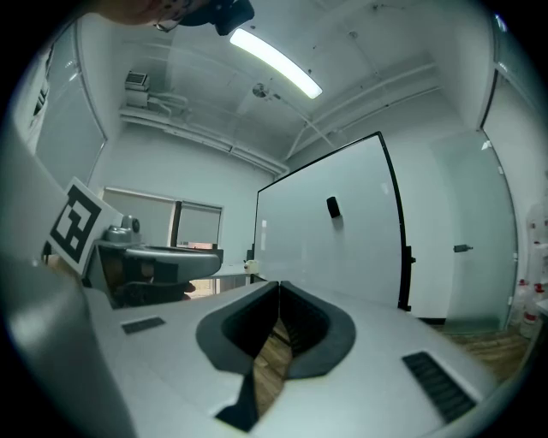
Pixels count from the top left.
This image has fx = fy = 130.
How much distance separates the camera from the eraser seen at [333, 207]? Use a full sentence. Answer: In this image, the depth of the eraser seen at [333, 207] is roughly 62.9 centimetres.
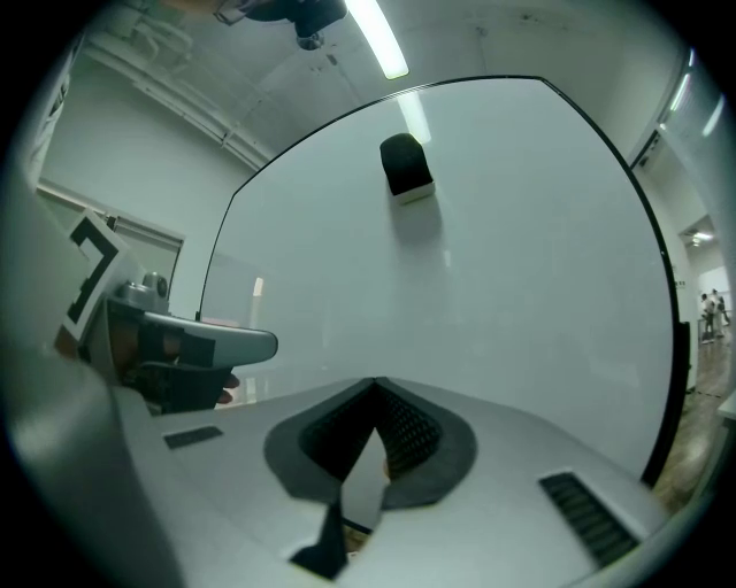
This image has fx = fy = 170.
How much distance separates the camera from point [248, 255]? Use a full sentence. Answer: In this image, the depth of point [248, 255] is roughly 37.7 centimetres.
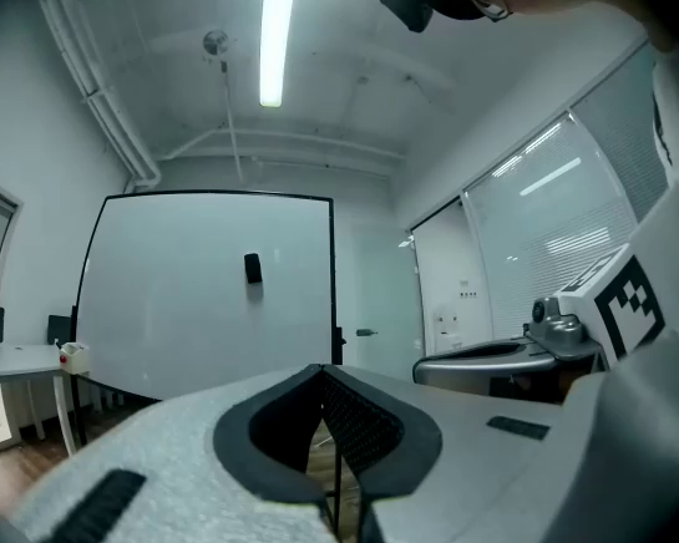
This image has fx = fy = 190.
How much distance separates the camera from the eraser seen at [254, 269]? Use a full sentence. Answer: In this image, the depth of the eraser seen at [254, 269] is roughly 63.0 centimetres.
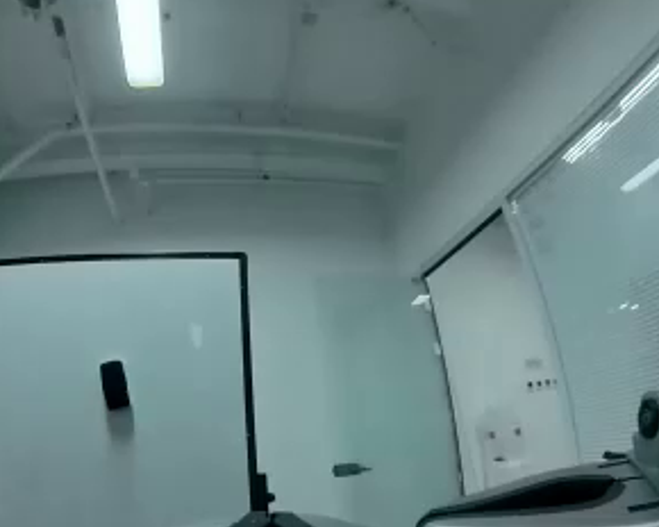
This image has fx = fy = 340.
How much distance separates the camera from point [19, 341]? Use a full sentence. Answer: In this image, the depth of point [19, 341] is roughly 60.9 centimetres.
